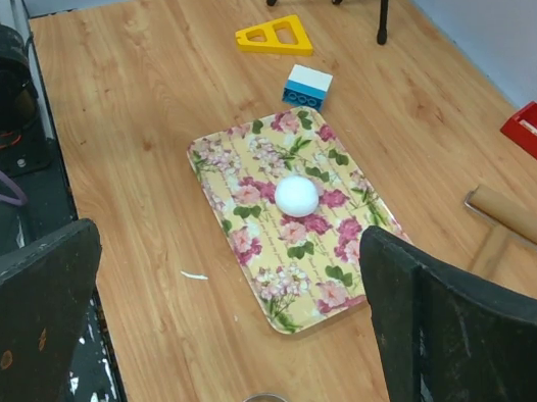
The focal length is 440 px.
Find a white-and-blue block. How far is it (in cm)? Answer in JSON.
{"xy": [308, 82], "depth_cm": 68.4}
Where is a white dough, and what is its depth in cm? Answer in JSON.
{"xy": [296, 196], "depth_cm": 56.2}
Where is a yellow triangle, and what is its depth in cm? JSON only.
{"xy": [263, 31], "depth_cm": 77.4}
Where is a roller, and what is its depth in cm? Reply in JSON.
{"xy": [516, 222], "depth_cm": 58.6}
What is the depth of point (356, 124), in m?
0.68
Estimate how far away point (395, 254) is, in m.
0.11
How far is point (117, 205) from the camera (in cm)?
57.8
